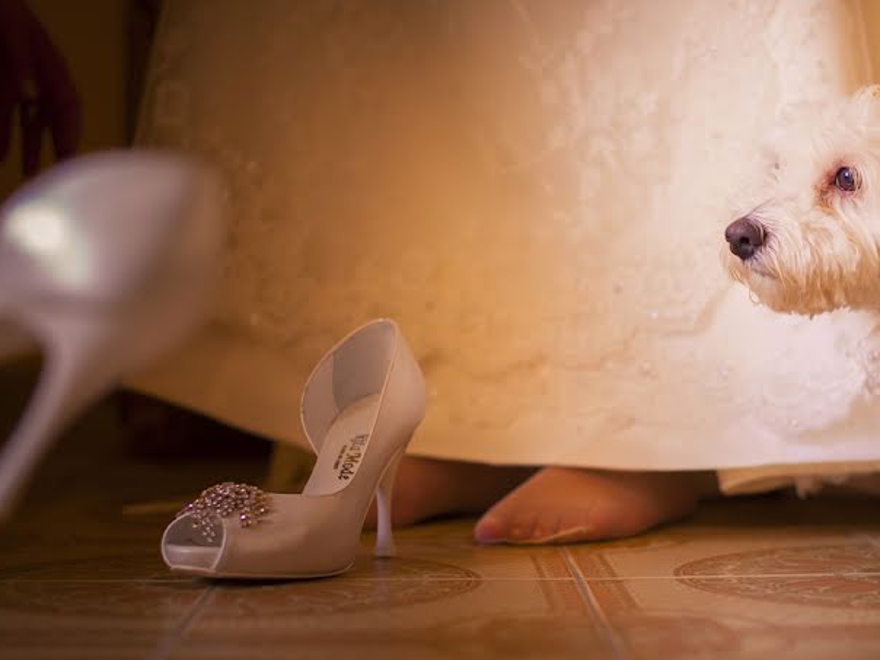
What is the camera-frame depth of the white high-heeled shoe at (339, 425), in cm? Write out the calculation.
Edges: (396, 325), (171, 570)
Actual span across the view ≈ 31.4 cm
Span in pixels = sqrt((396 - 171)^2 + (570 - 325)^2) = 333 px
Focal length ≈ 1180 px
Distance from the camera = focal length * actual span / span in pixels = 1180 * 31.4 / 333 = 111.3 cm
